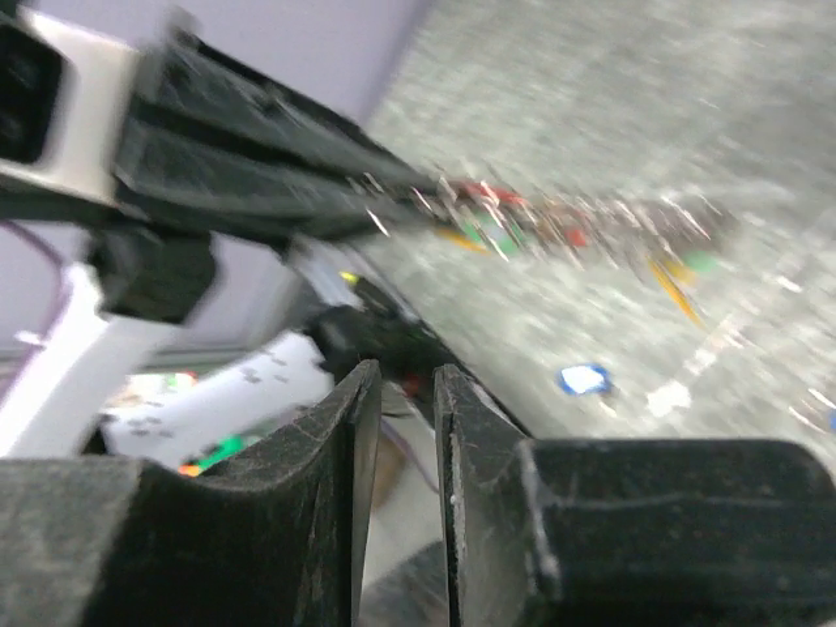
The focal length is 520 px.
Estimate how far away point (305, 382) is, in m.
0.506
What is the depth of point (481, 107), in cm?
58.9
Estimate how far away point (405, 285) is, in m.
0.653
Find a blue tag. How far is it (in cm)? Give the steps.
Location: (579, 379)
Endpoints: (558, 382), (609, 377)
Span in pixels = √((609 − 558)² + (382 − 377)²) = 51 px
Physical span ≈ 5.0 cm
Distance from the camera = focal length × physical span ÷ span in pixels = 520 × 5.0 ÷ 51 = 51.0 cm
